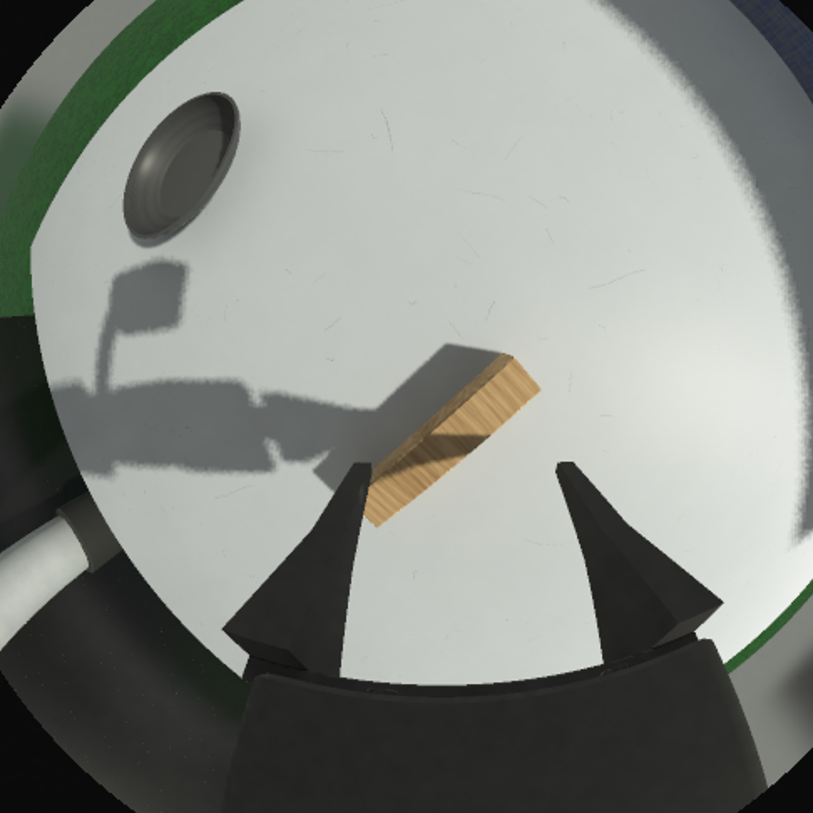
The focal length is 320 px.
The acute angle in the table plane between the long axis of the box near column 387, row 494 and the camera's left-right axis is 44 degrees.
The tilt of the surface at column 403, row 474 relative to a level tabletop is 0 degrees.
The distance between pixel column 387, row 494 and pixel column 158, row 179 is 0.25 meters.
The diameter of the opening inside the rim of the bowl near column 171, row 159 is 0.09 meters.
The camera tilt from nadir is 14 degrees.
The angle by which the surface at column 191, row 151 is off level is 1 degree.
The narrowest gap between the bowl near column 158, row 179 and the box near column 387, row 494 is 0.16 meters.
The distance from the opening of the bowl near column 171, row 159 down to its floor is 0.02 meters.
